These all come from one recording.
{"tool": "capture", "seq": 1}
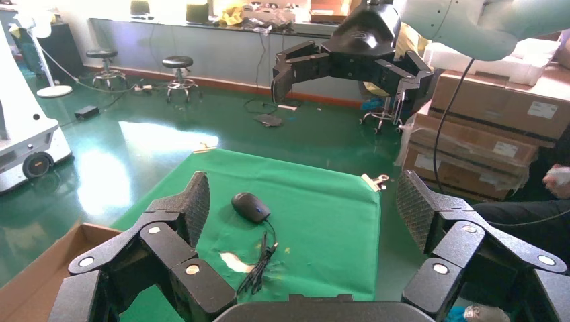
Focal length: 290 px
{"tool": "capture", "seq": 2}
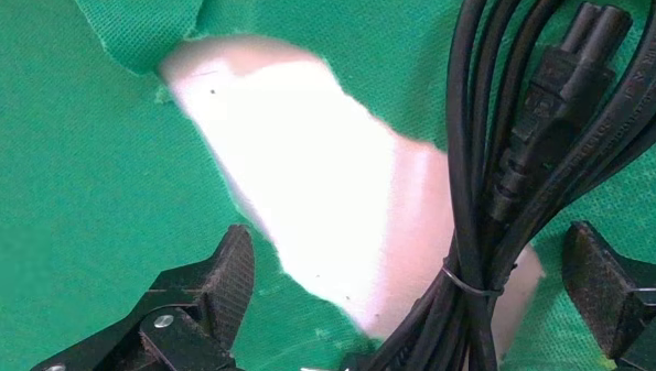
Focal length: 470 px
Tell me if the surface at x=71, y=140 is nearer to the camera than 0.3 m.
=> yes
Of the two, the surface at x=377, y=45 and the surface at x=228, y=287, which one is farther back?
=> the surface at x=377, y=45
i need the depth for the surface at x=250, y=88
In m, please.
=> 0.180 m
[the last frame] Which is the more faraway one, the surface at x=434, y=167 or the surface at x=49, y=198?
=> the surface at x=49, y=198
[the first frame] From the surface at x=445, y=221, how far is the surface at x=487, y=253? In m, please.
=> 0.017 m
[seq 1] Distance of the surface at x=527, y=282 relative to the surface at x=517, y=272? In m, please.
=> 0.004 m
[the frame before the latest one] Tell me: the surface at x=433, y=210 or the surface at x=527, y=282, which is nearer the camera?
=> the surface at x=527, y=282
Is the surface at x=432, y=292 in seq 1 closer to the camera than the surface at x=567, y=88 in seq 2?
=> yes
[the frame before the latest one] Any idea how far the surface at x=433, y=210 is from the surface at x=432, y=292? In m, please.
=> 0.050 m
